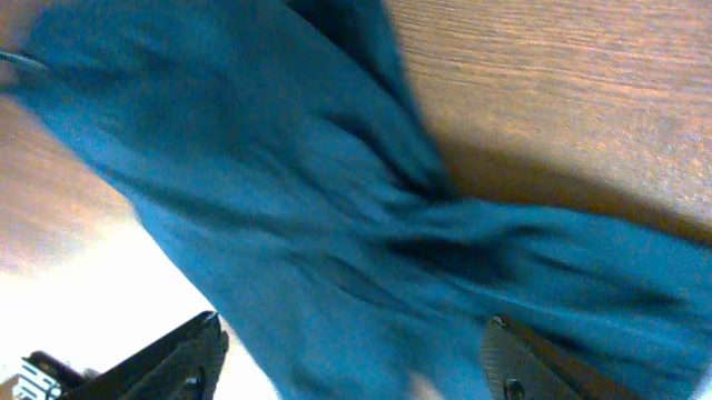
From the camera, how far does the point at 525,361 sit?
0.074 meters

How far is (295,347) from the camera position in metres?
0.363

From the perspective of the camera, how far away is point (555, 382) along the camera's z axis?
0.063 metres

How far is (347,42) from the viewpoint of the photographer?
30.7 centimetres

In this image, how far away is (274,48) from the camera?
1.072 ft

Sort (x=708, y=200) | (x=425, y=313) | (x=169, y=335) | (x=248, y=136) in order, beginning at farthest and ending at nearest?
1. (x=248, y=136)
2. (x=425, y=313)
3. (x=708, y=200)
4. (x=169, y=335)

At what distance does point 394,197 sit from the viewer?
11.92 inches

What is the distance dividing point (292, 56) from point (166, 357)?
0.300 metres

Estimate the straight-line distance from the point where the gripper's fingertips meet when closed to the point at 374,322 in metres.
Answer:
0.245

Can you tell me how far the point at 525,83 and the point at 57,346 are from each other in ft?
2.273

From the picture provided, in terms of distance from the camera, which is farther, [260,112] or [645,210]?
[260,112]

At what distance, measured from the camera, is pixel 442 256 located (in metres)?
0.307

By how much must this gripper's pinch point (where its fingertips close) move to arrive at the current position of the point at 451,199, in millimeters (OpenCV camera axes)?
(80, -34, 199)

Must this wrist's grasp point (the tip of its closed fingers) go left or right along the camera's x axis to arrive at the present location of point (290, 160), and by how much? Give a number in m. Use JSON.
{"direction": "left", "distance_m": 0.057}

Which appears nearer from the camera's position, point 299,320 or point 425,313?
point 425,313

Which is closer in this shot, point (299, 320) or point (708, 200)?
point (708, 200)

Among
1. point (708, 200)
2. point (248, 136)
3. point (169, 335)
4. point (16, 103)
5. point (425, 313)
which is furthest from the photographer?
point (16, 103)

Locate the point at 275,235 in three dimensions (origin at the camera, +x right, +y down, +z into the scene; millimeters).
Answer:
(-74, 35, 347)

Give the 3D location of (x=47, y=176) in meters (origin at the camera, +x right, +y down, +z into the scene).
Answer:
(-0.414, -0.031, 0.484)

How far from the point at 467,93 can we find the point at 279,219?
19.9 cm

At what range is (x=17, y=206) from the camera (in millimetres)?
517

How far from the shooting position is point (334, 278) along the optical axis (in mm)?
336

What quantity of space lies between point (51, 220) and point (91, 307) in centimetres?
13.2

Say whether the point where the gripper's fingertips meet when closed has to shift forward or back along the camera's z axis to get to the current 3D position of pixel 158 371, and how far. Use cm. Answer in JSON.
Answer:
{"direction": "back", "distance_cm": 3.0}

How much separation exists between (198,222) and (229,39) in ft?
0.602

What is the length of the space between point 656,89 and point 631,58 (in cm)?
2.7

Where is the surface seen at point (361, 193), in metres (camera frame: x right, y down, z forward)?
(0.007, -0.004, 0.313)
